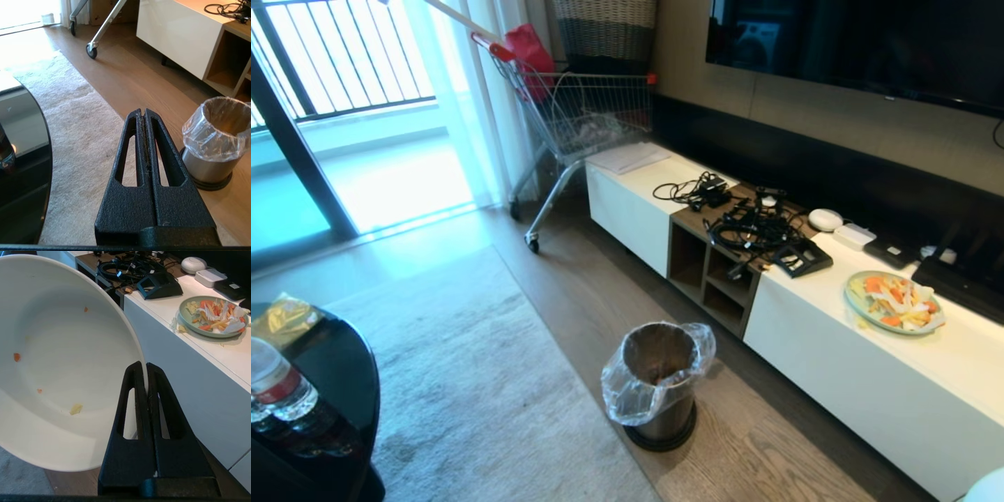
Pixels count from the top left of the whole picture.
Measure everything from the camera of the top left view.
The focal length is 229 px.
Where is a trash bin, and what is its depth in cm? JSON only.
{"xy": [224, 139], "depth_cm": 68.4}
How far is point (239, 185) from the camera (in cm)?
93.8
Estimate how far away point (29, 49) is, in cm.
159.2
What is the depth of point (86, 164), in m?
0.962
